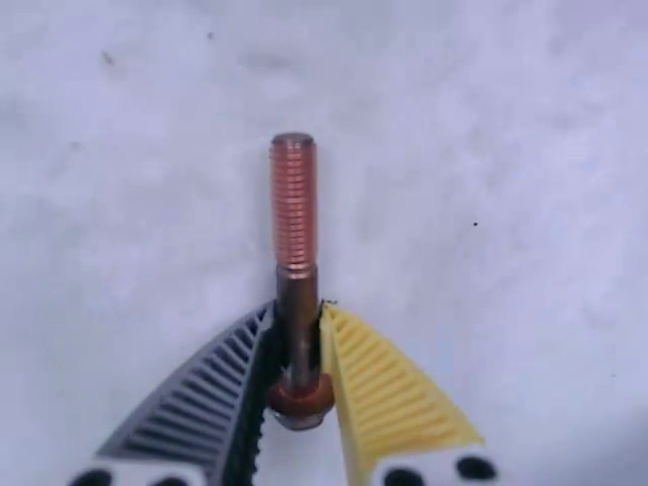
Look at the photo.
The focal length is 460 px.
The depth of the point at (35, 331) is 112 mm.
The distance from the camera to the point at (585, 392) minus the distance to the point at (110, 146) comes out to 68 mm.
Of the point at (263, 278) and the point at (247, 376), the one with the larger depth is the point at (263, 278).
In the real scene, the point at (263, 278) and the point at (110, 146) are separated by 48 mm, point to point.
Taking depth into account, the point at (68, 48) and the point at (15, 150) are 24 mm apart.
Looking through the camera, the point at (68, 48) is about 91 mm away.
